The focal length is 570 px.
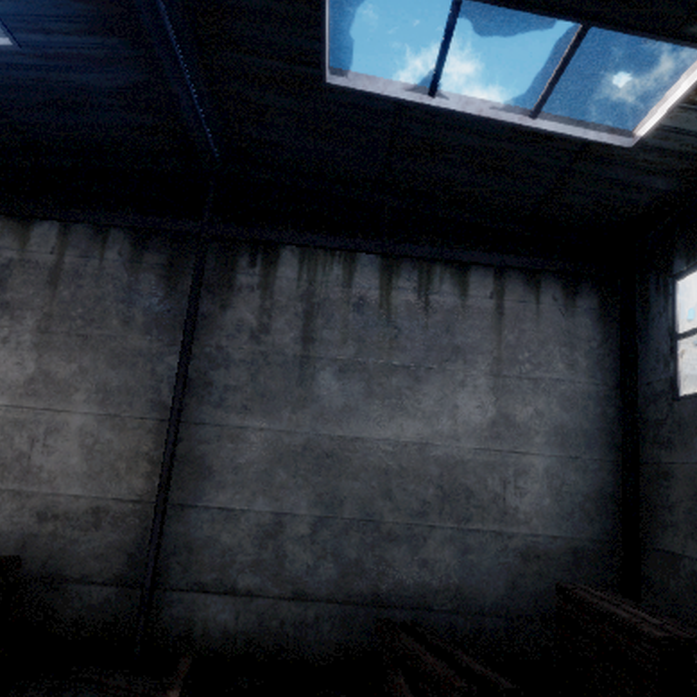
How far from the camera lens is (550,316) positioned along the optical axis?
1050cm

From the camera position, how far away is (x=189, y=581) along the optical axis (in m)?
9.44

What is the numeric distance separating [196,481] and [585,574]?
673 centimetres

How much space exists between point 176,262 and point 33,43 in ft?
12.7

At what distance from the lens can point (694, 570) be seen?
8.11 meters

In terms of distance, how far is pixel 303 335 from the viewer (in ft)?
33.8

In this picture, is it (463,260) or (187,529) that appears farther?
(463,260)

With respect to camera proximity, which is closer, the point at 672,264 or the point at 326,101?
the point at 326,101

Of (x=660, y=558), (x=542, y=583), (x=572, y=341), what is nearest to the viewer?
(x=660, y=558)

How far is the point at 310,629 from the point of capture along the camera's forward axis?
934 centimetres

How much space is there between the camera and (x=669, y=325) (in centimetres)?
927

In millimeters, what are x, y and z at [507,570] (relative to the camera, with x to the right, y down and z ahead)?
(2684, 3719, 9603)

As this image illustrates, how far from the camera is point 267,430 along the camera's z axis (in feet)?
32.6

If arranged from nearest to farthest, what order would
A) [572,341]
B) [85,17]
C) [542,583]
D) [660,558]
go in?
[85,17], [660,558], [542,583], [572,341]

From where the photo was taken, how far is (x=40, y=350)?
1010 cm

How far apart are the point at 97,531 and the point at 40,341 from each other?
3398 millimetres

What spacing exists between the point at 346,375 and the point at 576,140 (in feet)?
17.1

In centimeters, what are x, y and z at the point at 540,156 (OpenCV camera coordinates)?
(292, -291, 855)

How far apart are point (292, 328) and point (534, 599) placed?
615cm

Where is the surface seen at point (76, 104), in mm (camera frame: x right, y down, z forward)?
(-4296, -3860, 9143)

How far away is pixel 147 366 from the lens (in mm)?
10101

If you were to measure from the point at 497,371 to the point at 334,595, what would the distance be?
185 inches
